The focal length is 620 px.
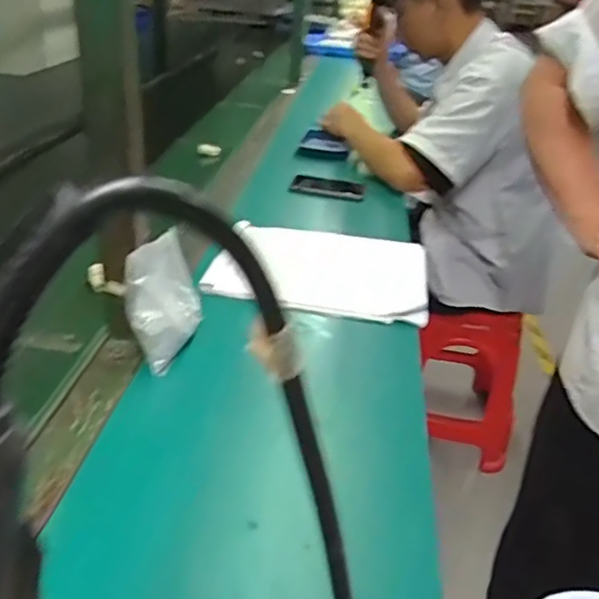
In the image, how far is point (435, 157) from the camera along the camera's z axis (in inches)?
45.39

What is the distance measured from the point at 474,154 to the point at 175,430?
35.09 inches

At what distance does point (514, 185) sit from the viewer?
4.155ft

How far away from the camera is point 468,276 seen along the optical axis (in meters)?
1.356

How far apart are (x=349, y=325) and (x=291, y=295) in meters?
0.290

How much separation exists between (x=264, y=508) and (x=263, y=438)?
0.080 metres

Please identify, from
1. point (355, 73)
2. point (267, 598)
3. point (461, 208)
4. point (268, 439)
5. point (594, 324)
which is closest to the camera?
point (267, 598)

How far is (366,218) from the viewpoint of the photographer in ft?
3.805

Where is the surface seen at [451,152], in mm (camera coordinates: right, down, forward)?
(291, -280, 1177)

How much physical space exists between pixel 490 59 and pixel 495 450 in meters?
0.913

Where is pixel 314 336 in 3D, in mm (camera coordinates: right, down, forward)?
(17, 44, 736)

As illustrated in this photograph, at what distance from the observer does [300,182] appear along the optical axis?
3.730ft

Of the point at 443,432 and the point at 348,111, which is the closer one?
the point at 348,111

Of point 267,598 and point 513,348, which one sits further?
point 513,348

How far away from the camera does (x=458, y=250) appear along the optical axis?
1317mm

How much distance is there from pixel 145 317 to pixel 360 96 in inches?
41.39

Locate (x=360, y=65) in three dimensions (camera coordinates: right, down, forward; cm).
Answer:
(13.9, -53.1, 139.5)

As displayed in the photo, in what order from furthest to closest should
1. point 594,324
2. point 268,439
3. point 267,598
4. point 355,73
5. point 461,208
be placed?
point 355,73, point 461,208, point 594,324, point 268,439, point 267,598

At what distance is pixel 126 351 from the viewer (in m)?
0.665

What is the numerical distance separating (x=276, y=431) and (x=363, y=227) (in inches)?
26.02

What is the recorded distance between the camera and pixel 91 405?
0.588 meters

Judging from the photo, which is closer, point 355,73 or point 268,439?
point 268,439

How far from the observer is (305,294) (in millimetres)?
1032
